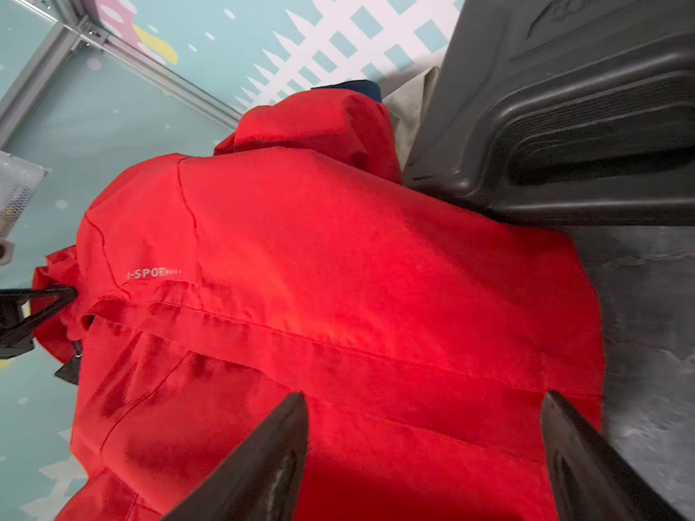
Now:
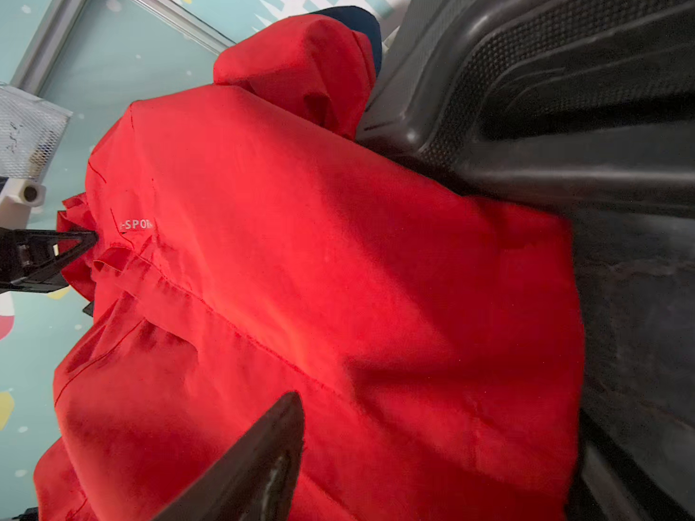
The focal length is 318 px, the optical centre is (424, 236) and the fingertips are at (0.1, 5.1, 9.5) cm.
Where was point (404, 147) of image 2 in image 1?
[456, 191]
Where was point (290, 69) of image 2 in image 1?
[333, 133]
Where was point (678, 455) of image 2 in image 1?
[663, 370]
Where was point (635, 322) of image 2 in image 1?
[625, 297]
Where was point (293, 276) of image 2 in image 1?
[390, 288]
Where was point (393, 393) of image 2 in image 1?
[477, 354]
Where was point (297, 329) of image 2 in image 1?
[397, 326]
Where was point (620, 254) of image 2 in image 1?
[609, 255]
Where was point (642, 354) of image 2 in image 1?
[633, 315]
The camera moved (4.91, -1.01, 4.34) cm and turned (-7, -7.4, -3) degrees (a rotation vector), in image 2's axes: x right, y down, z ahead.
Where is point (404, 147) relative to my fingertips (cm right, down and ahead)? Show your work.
Match in image 1: (456, 191)
Lens distortion: small
With the camera's turn undone = (456, 191) rotated by (7, 7.4, 3) degrees = (503, 152)
Shift in x = 503 - 404 = 99 px
Pixels from centre = 503 - 424 = 79 px
Depth = (focal length * move right - pixels from centre * move ahead) / shift = (318 * 4.91 - 79 * 4.34) / 99 = (1561.38 - 342.86) / 99 = 1218.52 / 99 = 12.3 cm
Right of the camera ~ -0.8 cm
Down from the camera ~ -3.2 cm
From the fingertips = (right, down, depth) - fingertips = (-0.8, -3.2, 12.3) - (0.1, 5.1, 9.5) = (-0.9, -8.3, 2.8) cm
Between the fingers? no
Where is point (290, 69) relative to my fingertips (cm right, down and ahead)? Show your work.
Match in image 1: (333, 133)
Lens distortion: small
With the camera's turn undone = (333, 133) rotated by (7, 7.4, 3) degrees = (379, 88)
Shift in x = 379 - 290 = 89 px
Pixels from centre = 379 - 424 = -45 px
Depth = (focal length * move right - pixels from centre * move ahead) / shift = (318 * 4.91 - (-45) * 4.34) / 89 = (1561.38 - (-195.3)) / 89 = 1756.68 / 89 = 19.7 cm
Right of the camera ~ -8.4 cm
Down from the camera ~ -9.7 cm
From the fingertips = (right, down, depth) - fingertips = (-8.4, -9.7, 19.7) - (0.1, 5.1, 9.5) = (-8.5, -14.8, 10.2) cm
Between the fingers? no
